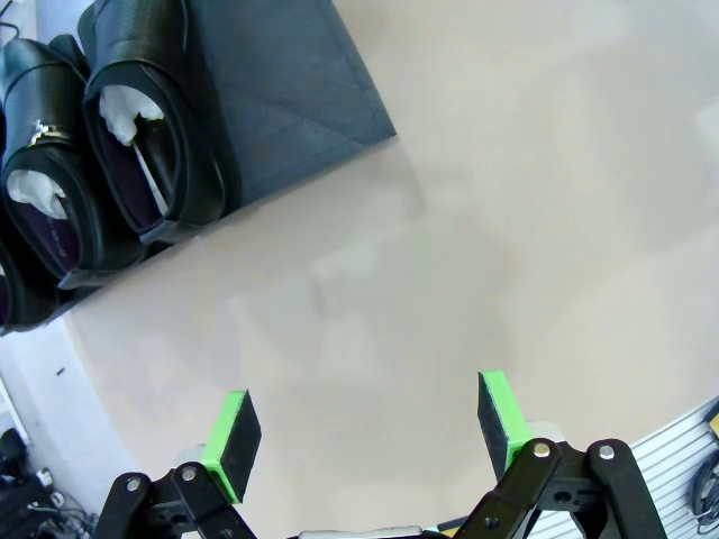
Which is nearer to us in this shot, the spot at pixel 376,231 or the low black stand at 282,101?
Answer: In the comparison between the spot at pixel 376,231 and the low black stand at 282,101, the closer to the camera is the low black stand at 282,101.
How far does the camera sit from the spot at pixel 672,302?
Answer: The camera is separated from the spot at pixel 672,302 by 0.340 m.
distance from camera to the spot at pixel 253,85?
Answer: Measured from the camera, the spot at pixel 253,85 is 0.286 m away.
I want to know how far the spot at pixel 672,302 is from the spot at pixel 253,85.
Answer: distance from the spot at pixel 672,302 to the spot at pixel 253,85 is roughly 0.449 m
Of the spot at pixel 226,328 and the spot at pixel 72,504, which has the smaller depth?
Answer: In this photo, of the spot at pixel 226,328 and the spot at pixel 72,504, the one closer to the camera is the spot at pixel 226,328.
